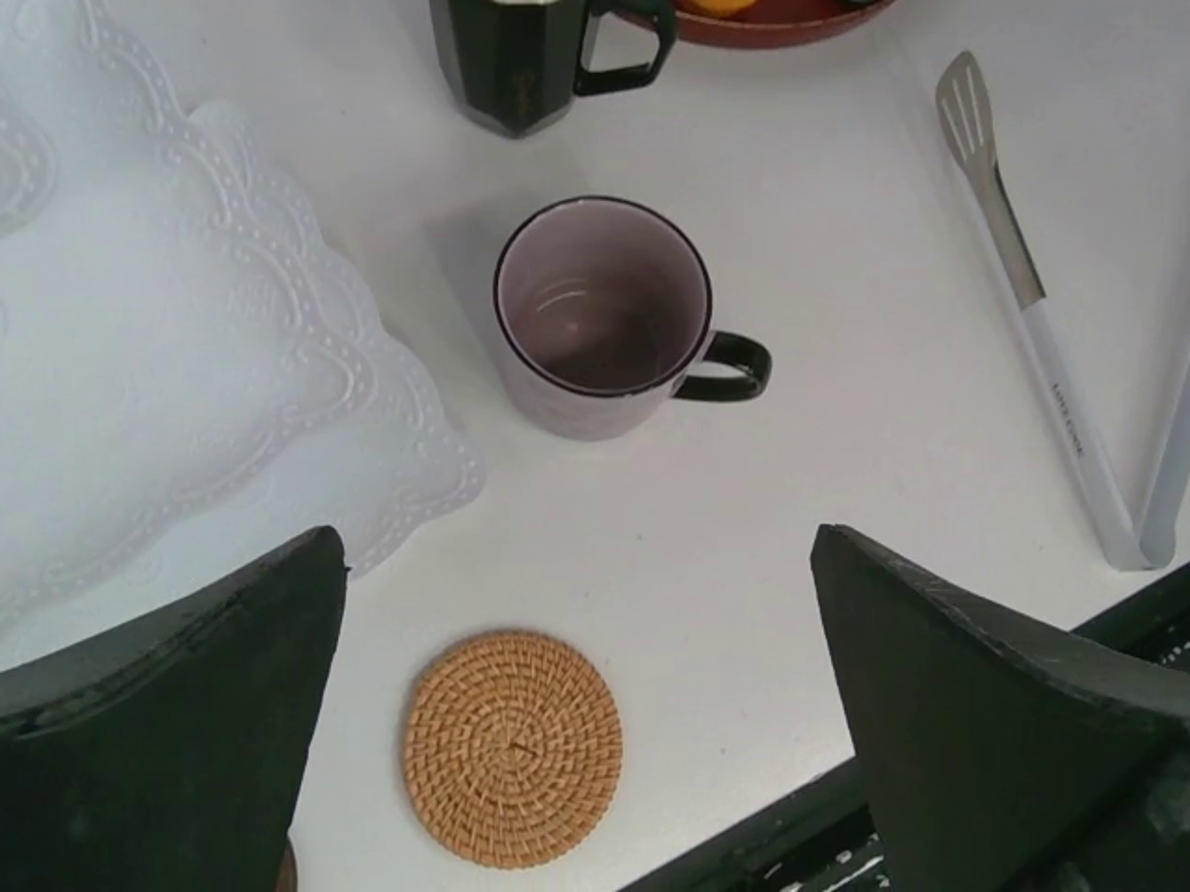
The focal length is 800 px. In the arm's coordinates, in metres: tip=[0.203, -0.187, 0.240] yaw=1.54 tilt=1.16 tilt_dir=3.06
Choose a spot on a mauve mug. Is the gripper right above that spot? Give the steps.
Mauve mug: pixel (603, 277)
Going straight down, the gripper lands at: (532, 621)
Error right in the image: about 0.029 m
Error up in the image: about 0.153 m
Image right, in the arm's axes = (cos(yaw), sin(yaw)) = (cos(1.54), sin(1.54)) = (0.031, 1.000)
Image up, in the arm's axes = (-sin(yaw), cos(yaw)) = (-1.000, 0.031)
Move = error right * image right + error up * image up = 0.029 * (0.031, 1.000) + 0.153 * (-1.000, 0.031) = (-0.152, 0.034) m
Target = tip + move = (0.203, -0.187) + (-0.152, 0.034) = (0.051, -0.153) m
Length of the move = sqrt((-0.152)^2 + 0.034^2) = 0.156 m
Lined up (within 0.02 m)? 0.156 >= 0.02, so no
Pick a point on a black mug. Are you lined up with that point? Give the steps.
Black mug: pixel (515, 45)
Going straight down, the gripper lands at: (532, 621)
Error right in the image: about -0.014 m
Error up in the image: about 0.244 m
Image right, in the arm's axes = (cos(yaw), sin(yaw)) = (cos(1.54), sin(1.54)) = (0.031, 1.000)
Image up, in the arm's axes = (-sin(yaw), cos(yaw)) = (-1.000, 0.031)
Move = error right * image right + error up * image up = -0.014 * (0.031, 1.000) + 0.244 * (-1.000, 0.031) = (-0.244, -0.006) m
Target = tip + move = (0.203, -0.187) + (-0.244, -0.006) = (-0.041, -0.193) m
Length of the move = sqrt((-0.244)^2 + (-0.006)^2) = 0.244 m
Lined up (within 0.02 m)? 0.244 >= 0.02, so no
